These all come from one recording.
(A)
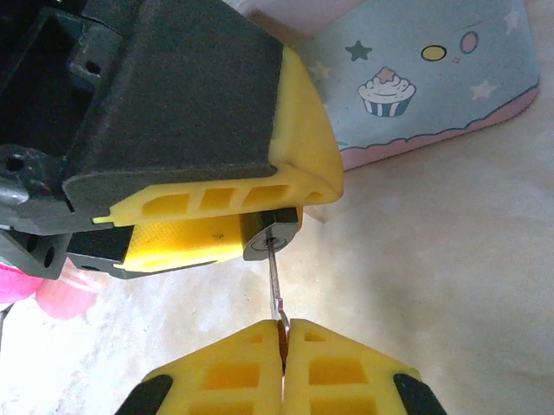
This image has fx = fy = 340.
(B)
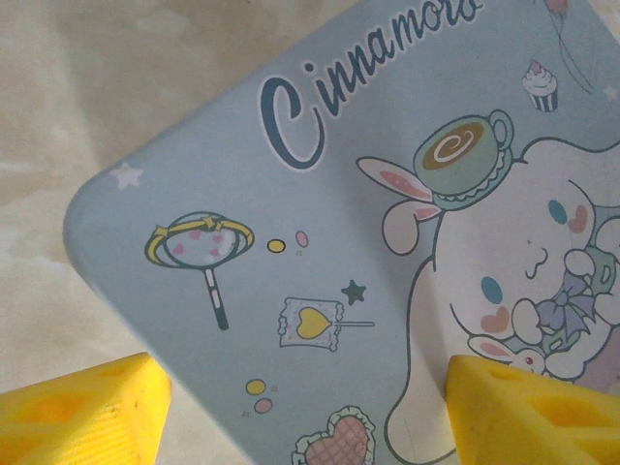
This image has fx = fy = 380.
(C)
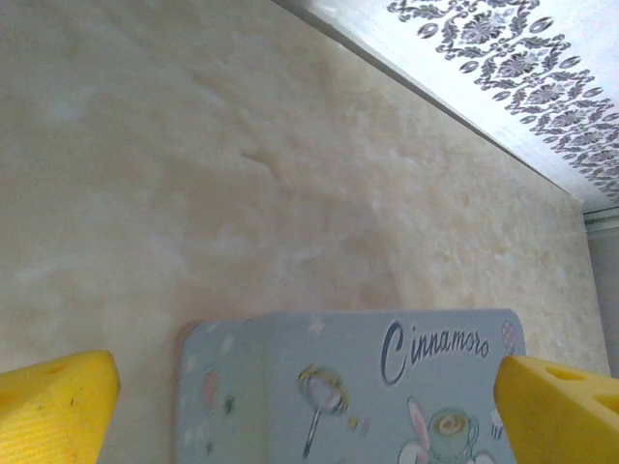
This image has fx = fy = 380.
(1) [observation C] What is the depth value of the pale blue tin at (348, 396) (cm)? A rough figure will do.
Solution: 12 cm
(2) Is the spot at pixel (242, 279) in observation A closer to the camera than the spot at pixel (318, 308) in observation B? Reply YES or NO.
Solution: NO
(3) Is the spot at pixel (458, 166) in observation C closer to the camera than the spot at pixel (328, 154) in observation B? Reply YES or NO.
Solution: NO
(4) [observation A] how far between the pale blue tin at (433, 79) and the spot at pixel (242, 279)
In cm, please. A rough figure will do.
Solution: 11 cm
